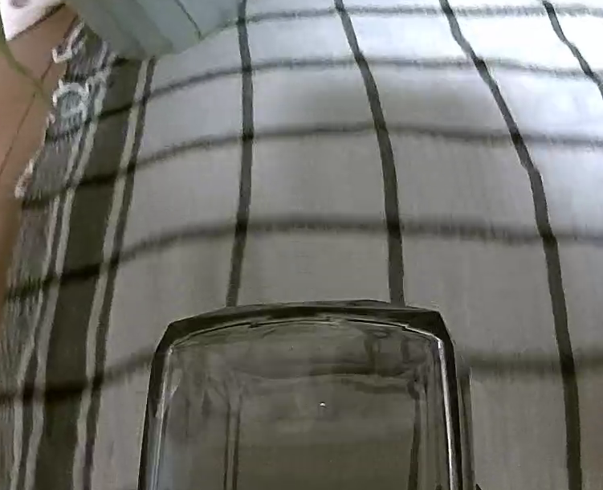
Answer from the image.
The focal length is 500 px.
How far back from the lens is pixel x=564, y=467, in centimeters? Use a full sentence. The z-distance from the camera to pixel x=564, y=467 is 13.3 cm.
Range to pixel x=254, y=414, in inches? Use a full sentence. The distance between the lens and pixel x=254, y=414 is 3.6 in.
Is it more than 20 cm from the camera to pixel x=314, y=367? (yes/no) No
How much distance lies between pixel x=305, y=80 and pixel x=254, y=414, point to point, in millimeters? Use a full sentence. Measured point to point, pixel x=305, y=80 and pixel x=254, y=414 are 192 mm apart.
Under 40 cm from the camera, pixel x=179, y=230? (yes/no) Yes
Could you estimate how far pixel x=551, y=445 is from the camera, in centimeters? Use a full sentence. The depth of pixel x=551, y=445 is 13.7 cm.
